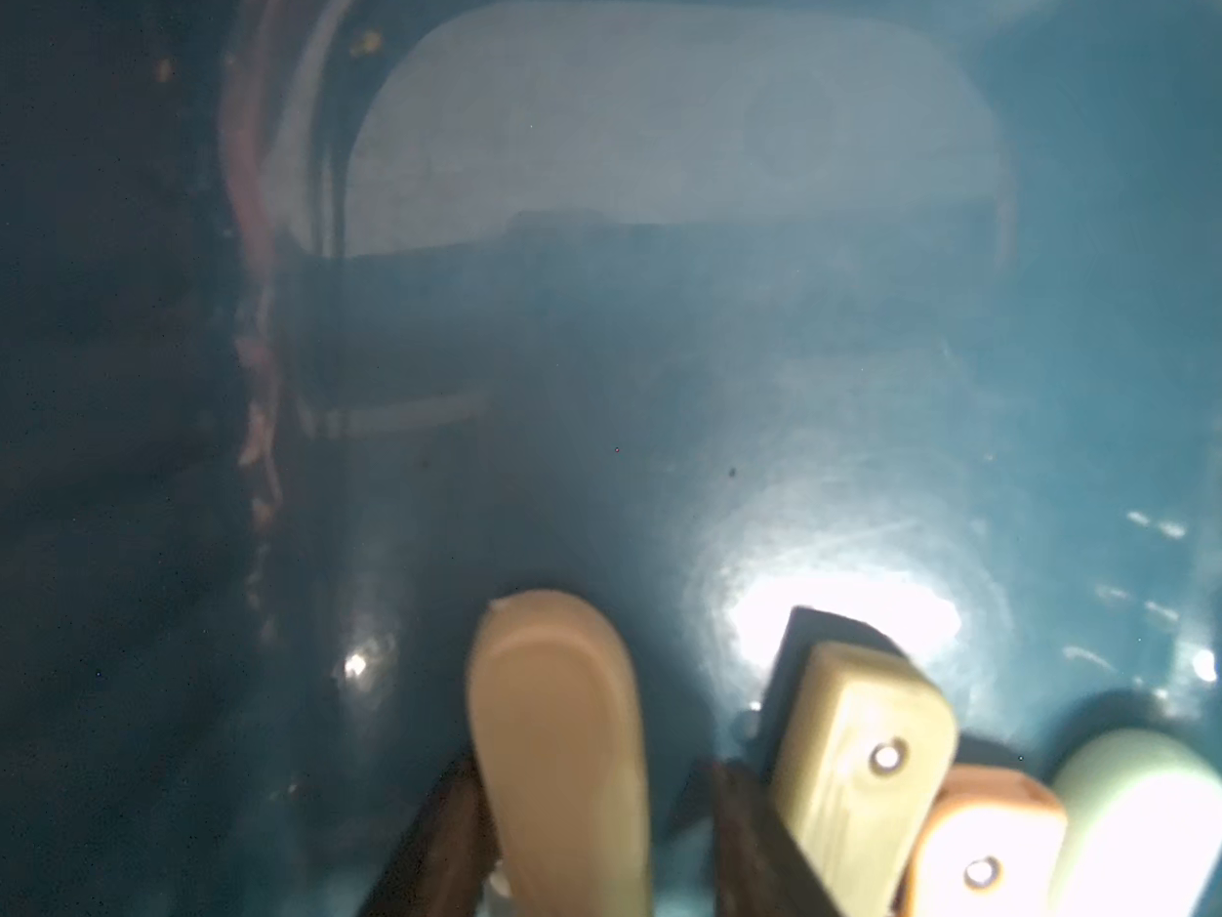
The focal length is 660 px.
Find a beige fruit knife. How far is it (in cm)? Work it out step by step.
Location: (551, 671)
Endpoints: (492, 816), (646, 799)
Size in the image = √((646 - 492)² + (816 - 799)²) = 155 px
True size ≈ 2.0 cm
Depth = focal length · true size / size in the image = 660 · 2.0 / 155 = 8.5 cm
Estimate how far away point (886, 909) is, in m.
0.088
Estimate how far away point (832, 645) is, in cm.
9.0
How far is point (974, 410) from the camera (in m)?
0.088
